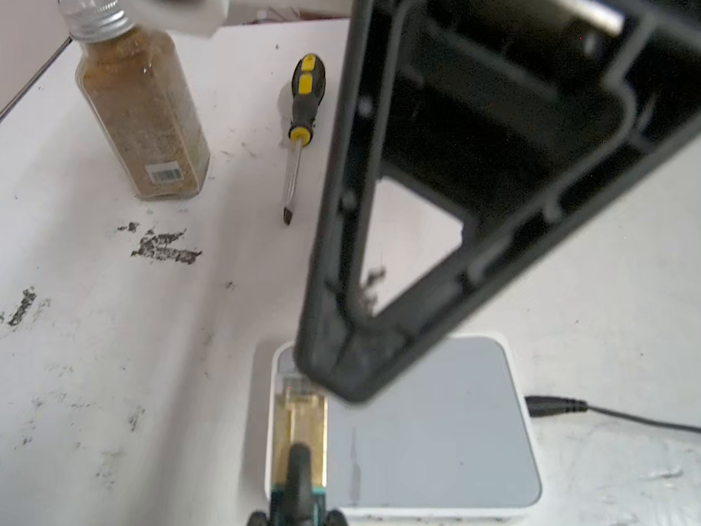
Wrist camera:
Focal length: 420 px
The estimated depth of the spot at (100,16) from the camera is 20.4 cm.
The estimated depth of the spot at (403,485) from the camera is 15.6 cm.
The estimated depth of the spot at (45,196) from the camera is 29.6 cm.
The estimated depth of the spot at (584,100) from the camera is 7.6 cm.
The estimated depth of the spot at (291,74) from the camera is 37.7 cm.
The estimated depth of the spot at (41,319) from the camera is 23.0 cm.
